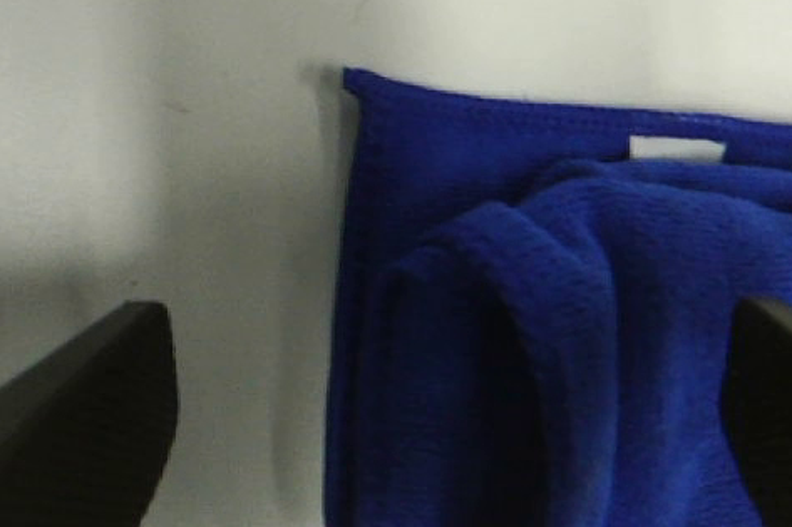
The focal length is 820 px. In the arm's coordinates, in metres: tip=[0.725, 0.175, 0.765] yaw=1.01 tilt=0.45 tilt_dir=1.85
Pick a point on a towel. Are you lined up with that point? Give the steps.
Towel: at (588, 332)
Where the gripper would land: (418, 331)
Error right in the picture ≈ 0.024 m
Error up in the picture ≈ 0.002 m
Picture right, in the arm's axes = (cos(yaw), sin(yaw)) = (cos(1.01), sin(1.01)) = (0.532, 0.847)
Picture up, in the arm's axes = (-sin(yaw), cos(yaw)) = (-0.847, 0.532)
Move = error right × picture right + error up × picture up = 0.024 × (0.532, 0.847) + 0.002 × (-0.847, 0.532) = (0.011, 0.021) m
Goal = tip + move = (0.725, 0.175) + (0.011, 0.021) = (0.736, 0.196) m
Length of the move = √(0.011² + 0.021²) = 0.024 m
Lined up (within 0.02 m)? 0.024 ≥ 0.02, so no
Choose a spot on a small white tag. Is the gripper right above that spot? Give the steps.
Small white tag: at (675, 148)
Where the gripper would land: (418, 331)
Error right in the picture ≈ 0.065 m
Error up in the picture ≈ 0.029 m
Picture right, in the arm's axes = (cos(yaw), sin(yaw)) = (cos(1.01), sin(1.01)) = (0.532, 0.847)
Picture up, in the arm's axes = (-sin(yaw), cos(yaw)) = (-0.847, 0.532)
Move = error right × picture right + error up × picture up = 0.065 × (0.532, 0.847) + 0.029 × (-0.847, 0.532) = (0.010, 0.070) m
Goal = tip + move = (0.725, 0.175) + (0.010, 0.070) = (0.735, 0.245) m
Length of the move = √(0.010² + 0.070²) = 0.071 m
Lined up (within 0.02 m)? 0.071 ≥ 0.02, so no
